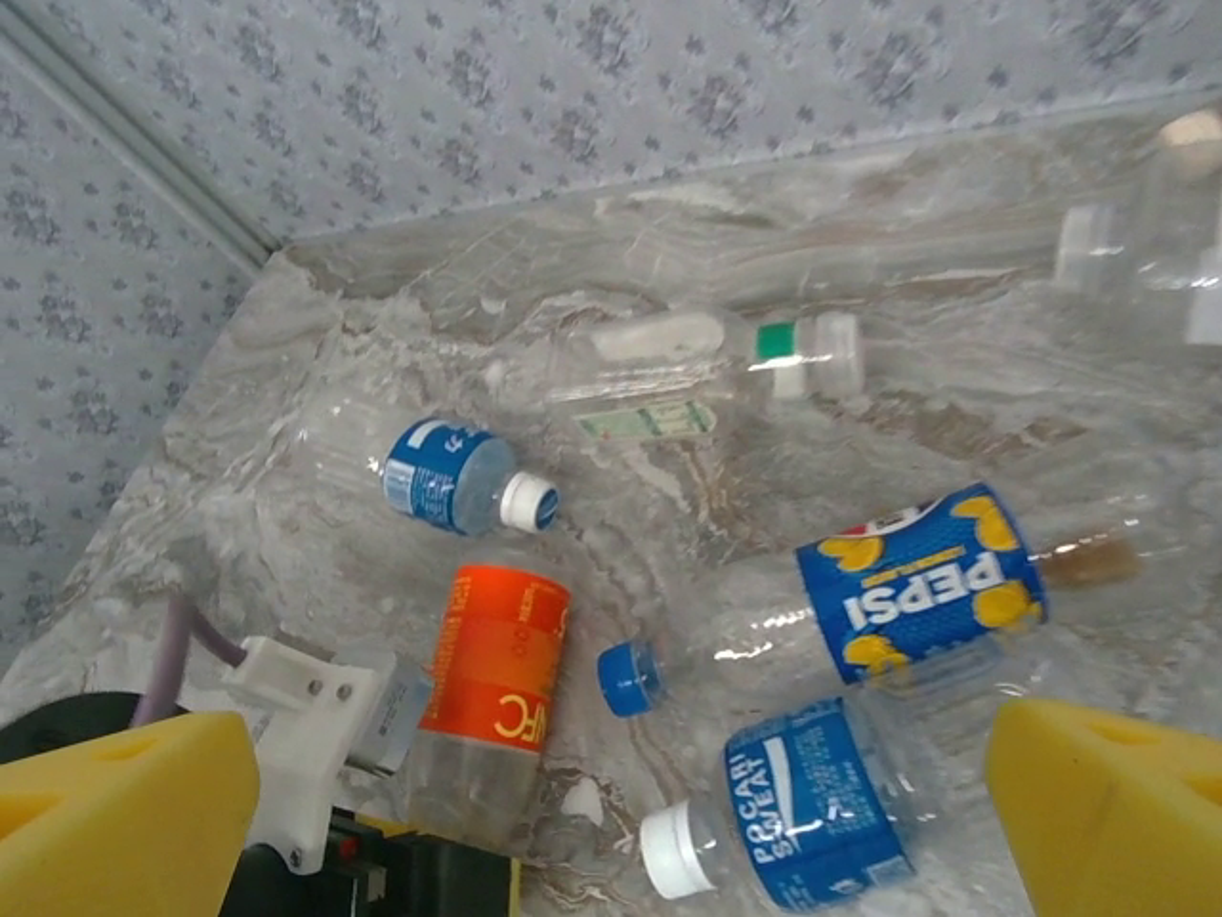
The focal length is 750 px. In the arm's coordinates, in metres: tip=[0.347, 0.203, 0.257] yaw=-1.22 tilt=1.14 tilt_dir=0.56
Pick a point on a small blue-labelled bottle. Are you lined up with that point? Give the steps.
Small blue-labelled bottle: at (449, 478)
Spot straight below the gripper: below the picture
Offset right in the picture ≈ -0.177 m
Offset up in the picture ≈ 0.209 m
Picture right, in the arm's axes = (cos(yaw), sin(yaw)) = (cos(-1.22), sin(-1.22)) = (0.344, -0.939)
Picture up, in the arm's axes = (-sin(yaw), cos(yaw)) = (0.939, 0.344)
Move = offset right × picture right + offset up × picture up = -0.177 × (0.344, -0.939) + 0.209 × (0.939, 0.344) = (0.135, 0.238) m
Target = tip + move = (0.347, 0.203) + (0.135, 0.238) = (0.482, 0.441) m
Distance to move = √(0.135² + 0.238²) = 0.274 m
Lined up (within 0.02 m)? 0.274 ≥ 0.02, so no
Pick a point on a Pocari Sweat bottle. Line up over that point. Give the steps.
Pocari Sweat bottle: at (812, 812)
Spot straight below the gripper: below the picture
Offset right in the picture ≈ -0.012 m
Offset up in the picture ≈ 0.026 m
Picture right, in the arm's axes = (cos(yaw), sin(yaw)) = (cos(-1.22), sin(-1.22)) = (0.344, -0.939)
Picture up, in the arm's axes = (-sin(yaw), cos(yaw)) = (0.939, 0.344)
Move = offset right × picture right + offset up × picture up = -0.012 × (0.344, -0.939) + 0.026 × (0.939, 0.344) = (0.020, 0.020) m
Target = tip + move = (0.347, 0.203) + (0.020, 0.020) = (0.367, 0.223) m
Distance to move = √(0.020² + 0.020²) = 0.028 m
Lined up to begin with (within 0.02 m)? 0.028 ≥ 0.02, so no
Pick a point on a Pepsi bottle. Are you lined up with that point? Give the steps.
Pepsi bottle: at (917, 583)
Spot straight below the gripper: below the picture
Offset right in the picture ≈ 0.038 m
Offset up in the picture ≈ 0.097 m
Picture right, in the arm's axes = (cos(yaw), sin(yaw)) = (cos(-1.22), sin(-1.22)) = (0.344, -0.939)
Picture up, in the arm's axes = (-sin(yaw), cos(yaw)) = (0.939, 0.344)
Move = offset right × picture right + offset up × picture up = 0.038 × (0.344, -0.939) + 0.097 × (0.939, 0.344) = (0.104, -0.002) m
Target = tip + move = (0.347, 0.203) + (0.104, -0.002) = (0.451, 0.201) m
Distance to move = √(0.104² + (-0.002)²) = 0.104 m
Lined up (within 0.02 m)? 0.104 ≥ 0.02, so no
